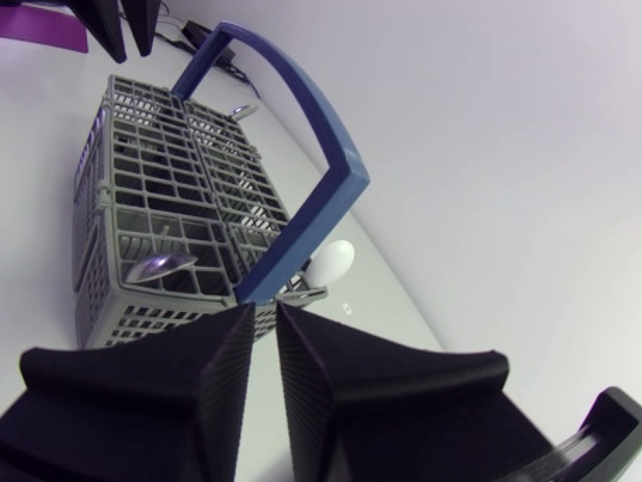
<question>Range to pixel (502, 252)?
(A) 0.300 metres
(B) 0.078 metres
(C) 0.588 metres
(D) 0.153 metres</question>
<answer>C</answer>
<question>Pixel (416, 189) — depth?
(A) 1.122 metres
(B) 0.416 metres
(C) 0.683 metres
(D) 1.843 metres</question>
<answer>C</answer>
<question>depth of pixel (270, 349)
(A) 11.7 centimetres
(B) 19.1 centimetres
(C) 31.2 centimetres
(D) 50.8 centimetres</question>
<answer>C</answer>
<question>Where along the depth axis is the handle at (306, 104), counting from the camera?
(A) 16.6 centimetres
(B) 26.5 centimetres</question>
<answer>A</answer>
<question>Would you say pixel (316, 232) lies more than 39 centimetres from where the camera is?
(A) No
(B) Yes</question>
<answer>A</answer>
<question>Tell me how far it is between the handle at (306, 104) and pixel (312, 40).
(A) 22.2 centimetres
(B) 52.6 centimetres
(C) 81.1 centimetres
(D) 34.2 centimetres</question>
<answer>C</answer>
